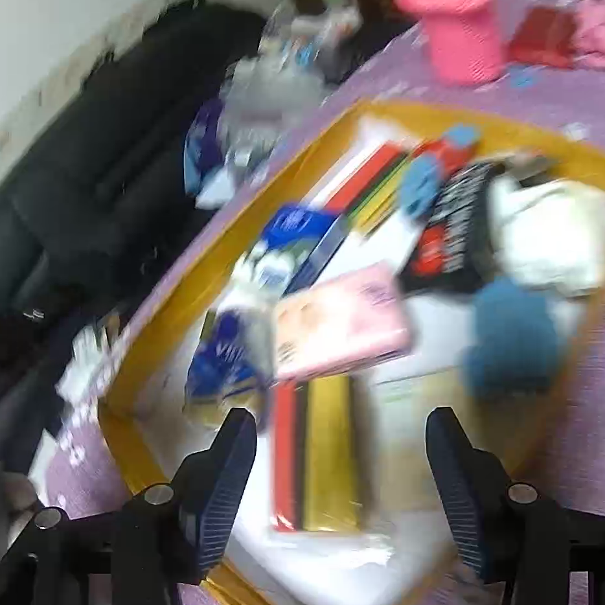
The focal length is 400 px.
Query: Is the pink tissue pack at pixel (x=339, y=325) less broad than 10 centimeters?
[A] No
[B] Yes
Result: B
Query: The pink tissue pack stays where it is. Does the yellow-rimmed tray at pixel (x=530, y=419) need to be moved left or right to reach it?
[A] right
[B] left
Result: B
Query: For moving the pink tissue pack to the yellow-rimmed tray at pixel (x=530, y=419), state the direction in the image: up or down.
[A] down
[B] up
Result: A
